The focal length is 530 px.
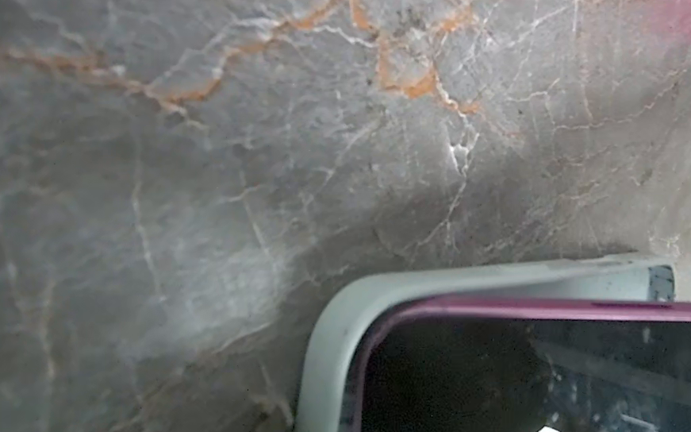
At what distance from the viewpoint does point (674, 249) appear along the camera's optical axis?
199 mm

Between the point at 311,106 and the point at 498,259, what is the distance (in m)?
0.067

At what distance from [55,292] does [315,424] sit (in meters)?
0.047

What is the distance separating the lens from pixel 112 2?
0.251ft

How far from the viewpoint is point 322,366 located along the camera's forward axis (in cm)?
10.3

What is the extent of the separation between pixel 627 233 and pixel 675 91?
0.178ft

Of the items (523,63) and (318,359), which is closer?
(318,359)

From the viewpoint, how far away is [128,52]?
7.9 cm

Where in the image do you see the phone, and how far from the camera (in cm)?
(668,404), 11.1 cm

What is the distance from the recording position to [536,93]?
5.25 inches

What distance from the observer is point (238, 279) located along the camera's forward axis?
97 mm

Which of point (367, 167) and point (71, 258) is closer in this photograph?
point (71, 258)

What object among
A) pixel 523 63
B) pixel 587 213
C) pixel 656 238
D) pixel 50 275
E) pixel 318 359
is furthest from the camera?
pixel 656 238

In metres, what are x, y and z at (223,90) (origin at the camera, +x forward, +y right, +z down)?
(0.088, -0.019, -0.019)

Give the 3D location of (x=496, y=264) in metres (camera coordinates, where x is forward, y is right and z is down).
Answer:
(0.136, 0.040, 0.011)

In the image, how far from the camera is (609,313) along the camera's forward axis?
108 millimetres

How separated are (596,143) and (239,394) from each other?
0.392 ft

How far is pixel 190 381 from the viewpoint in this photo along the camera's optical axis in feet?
0.316
